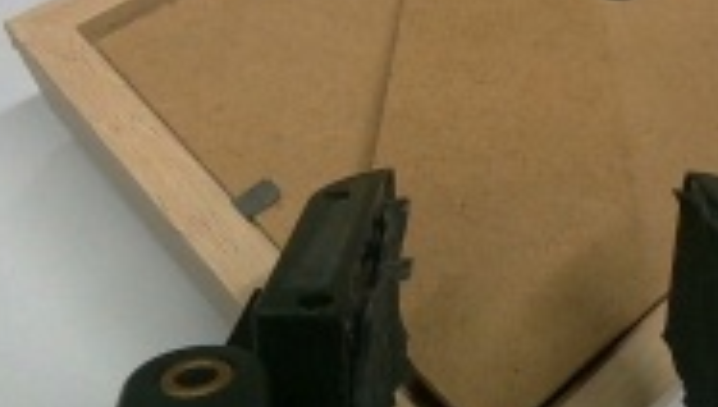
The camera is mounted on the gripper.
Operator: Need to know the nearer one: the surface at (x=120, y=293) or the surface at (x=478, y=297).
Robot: surface at (x=478, y=297)
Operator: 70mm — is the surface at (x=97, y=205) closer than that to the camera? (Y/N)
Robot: N
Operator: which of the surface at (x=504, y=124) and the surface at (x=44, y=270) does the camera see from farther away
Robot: surface at (x=44, y=270)
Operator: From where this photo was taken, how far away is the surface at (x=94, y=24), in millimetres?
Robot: 148
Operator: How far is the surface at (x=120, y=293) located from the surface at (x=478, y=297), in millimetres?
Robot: 72
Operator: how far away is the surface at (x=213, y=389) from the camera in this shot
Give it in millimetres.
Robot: 68
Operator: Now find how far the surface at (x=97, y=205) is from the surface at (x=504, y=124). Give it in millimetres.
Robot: 82
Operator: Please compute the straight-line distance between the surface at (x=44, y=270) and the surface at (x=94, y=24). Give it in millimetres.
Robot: 46
